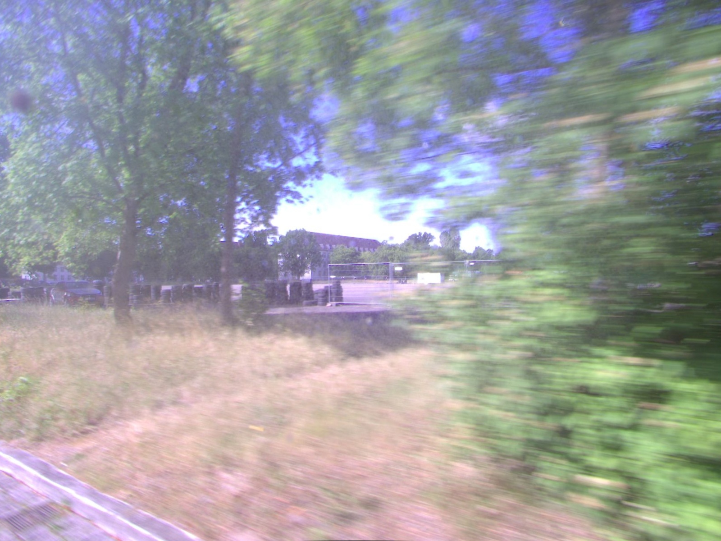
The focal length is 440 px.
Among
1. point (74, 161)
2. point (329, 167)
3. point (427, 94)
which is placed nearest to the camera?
point (427, 94)

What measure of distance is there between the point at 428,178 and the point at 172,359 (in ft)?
16.7

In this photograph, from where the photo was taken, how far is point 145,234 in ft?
41.4

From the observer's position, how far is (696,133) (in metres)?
1.50

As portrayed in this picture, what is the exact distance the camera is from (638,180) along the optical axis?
1.99 meters

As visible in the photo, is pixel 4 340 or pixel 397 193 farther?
pixel 4 340

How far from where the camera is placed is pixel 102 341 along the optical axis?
7934 millimetres

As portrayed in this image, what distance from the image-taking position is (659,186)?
2094 millimetres

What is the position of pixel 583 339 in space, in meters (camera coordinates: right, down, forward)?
(1.27, 0.38, 2.53)

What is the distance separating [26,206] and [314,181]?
6.09 m

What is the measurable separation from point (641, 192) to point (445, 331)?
4.06 feet

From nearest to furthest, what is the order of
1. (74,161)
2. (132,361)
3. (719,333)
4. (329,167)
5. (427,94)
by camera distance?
(427,94)
(719,333)
(329,167)
(132,361)
(74,161)

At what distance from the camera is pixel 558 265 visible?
2139mm

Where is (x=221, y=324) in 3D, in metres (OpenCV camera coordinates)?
(-2.65, 0.98, 8.35)

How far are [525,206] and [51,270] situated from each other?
26936 millimetres

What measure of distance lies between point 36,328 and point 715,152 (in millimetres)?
11190

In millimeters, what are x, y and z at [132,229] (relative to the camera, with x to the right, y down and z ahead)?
(-4943, -858, 9529)

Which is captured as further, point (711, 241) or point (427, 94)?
point (711, 241)

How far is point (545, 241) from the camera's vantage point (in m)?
1.96

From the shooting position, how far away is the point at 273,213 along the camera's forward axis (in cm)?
897

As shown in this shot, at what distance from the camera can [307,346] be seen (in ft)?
20.9

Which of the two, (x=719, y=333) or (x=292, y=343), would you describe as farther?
(x=292, y=343)

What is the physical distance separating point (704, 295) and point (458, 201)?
1.26 m
